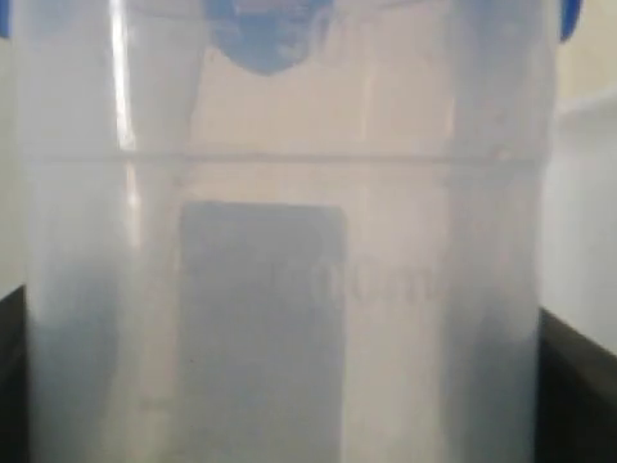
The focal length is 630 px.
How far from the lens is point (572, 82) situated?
261mm

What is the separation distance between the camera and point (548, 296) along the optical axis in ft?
0.799

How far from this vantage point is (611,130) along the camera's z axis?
0.244 meters

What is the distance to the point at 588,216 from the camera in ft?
0.793

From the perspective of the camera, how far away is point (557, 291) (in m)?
0.242

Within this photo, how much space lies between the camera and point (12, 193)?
415 mm

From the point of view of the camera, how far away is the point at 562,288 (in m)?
0.240

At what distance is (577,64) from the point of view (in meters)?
0.263

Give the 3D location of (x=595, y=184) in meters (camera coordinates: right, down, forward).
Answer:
(0.108, -0.018, 0.243)

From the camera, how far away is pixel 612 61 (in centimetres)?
25.3
